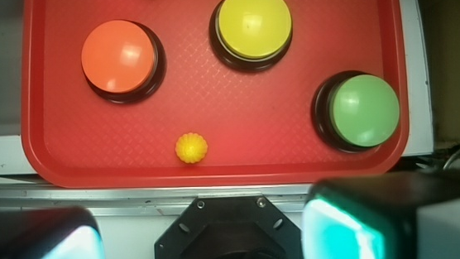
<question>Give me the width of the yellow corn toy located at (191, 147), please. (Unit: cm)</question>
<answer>3.1 cm</answer>
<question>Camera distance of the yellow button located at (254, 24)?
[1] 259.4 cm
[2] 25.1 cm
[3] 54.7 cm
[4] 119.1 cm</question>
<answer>[2]</answer>
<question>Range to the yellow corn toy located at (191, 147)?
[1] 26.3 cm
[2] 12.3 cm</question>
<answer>[1]</answer>
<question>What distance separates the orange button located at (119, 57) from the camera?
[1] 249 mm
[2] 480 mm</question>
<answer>[1]</answer>
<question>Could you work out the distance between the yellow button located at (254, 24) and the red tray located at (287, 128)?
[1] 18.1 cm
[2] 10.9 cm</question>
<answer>[2]</answer>
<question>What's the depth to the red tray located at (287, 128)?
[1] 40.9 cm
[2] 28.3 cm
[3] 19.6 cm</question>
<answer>[2]</answer>
